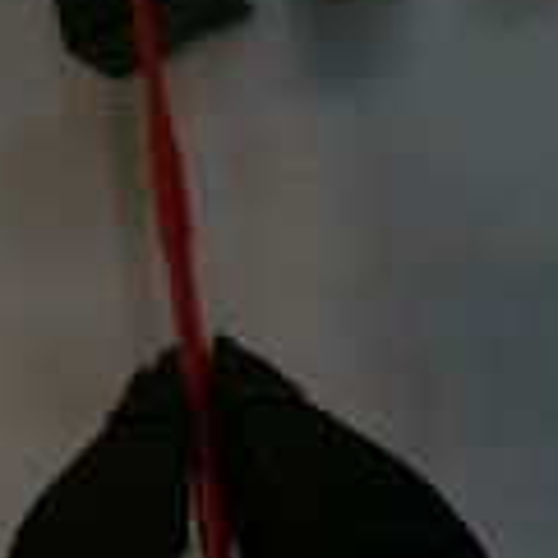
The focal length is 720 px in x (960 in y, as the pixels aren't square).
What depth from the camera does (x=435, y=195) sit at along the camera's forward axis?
18.3 cm

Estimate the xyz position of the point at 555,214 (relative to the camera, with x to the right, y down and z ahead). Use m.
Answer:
(0.064, -0.011, 0.181)

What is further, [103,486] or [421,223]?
[421,223]

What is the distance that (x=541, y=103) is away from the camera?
18.0cm

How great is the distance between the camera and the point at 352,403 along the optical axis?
187 millimetres

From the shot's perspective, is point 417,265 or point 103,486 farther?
point 417,265

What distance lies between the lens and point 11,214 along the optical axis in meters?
0.20

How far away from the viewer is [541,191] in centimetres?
18.1

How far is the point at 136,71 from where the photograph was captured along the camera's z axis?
188mm

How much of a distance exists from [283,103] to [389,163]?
2.9 cm

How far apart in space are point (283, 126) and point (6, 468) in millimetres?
105

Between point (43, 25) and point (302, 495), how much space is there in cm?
14.5

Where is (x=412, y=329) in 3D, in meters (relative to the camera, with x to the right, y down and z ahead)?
(0.032, 0.009, 0.185)

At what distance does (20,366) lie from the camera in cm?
19.6

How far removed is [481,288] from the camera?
7.19 inches

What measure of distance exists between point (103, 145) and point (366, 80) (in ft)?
0.23

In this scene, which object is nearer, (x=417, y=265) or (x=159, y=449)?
(x=159, y=449)

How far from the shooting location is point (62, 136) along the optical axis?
19.3 cm

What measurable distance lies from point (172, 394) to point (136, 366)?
0.08m

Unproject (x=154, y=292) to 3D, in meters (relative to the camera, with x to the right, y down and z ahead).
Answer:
(-0.034, 0.003, 0.192)

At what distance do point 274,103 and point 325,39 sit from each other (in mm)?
17
